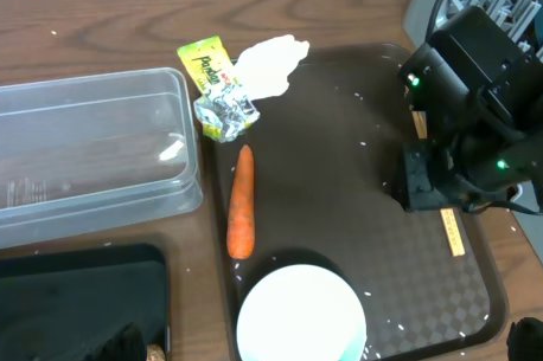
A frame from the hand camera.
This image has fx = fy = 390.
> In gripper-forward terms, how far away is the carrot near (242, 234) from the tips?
about 27.8 cm
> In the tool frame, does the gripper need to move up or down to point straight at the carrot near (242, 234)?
down
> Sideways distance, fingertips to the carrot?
left by 8.9 cm
